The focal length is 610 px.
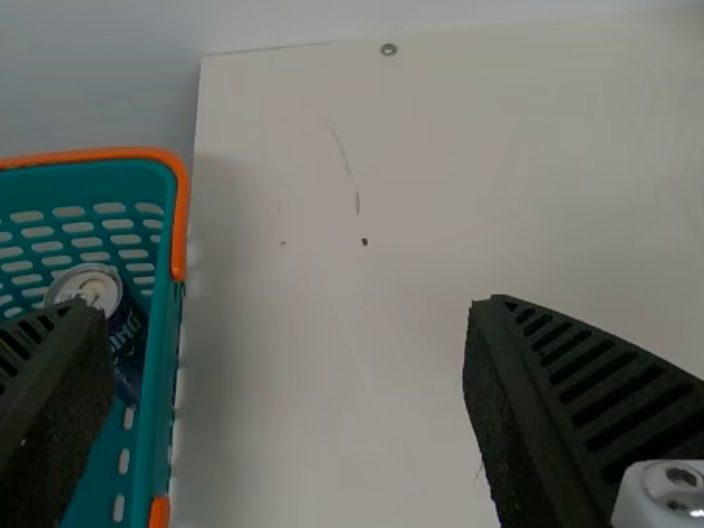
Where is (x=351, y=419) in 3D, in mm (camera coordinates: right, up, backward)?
(-1, -93, -364)

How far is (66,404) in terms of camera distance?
97 mm

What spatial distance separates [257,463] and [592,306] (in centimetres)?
23.2

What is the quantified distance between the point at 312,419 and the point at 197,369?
8.2 centimetres

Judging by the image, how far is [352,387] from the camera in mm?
374

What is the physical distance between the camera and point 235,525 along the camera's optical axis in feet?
1.095

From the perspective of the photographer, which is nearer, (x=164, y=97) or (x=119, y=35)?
(x=119, y=35)

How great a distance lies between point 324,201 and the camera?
1.484 feet

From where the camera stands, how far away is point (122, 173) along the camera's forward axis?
43.4 centimetres

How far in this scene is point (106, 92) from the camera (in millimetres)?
570

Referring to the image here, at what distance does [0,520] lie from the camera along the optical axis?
0.247 feet

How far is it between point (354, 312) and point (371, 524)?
13.1cm

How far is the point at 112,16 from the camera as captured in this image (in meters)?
0.507

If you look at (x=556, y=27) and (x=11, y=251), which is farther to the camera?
(x=556, y=27)

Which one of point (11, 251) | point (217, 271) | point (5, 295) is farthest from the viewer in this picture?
point (5, 295)

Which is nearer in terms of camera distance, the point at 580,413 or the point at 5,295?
the point at 580,413

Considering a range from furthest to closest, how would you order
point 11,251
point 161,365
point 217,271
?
point 11,251
point 217,271
point 161,365

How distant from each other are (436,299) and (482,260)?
44mm

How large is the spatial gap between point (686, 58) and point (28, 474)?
1.894 feet

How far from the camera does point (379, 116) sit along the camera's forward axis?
49.6 cm

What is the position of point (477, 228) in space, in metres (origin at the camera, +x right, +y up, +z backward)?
(0.088, 0.025, -0.433)

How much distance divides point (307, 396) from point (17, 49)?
1.346 ft

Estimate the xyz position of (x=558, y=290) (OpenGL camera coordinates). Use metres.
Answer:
(0.135, -0.017, -0.404)
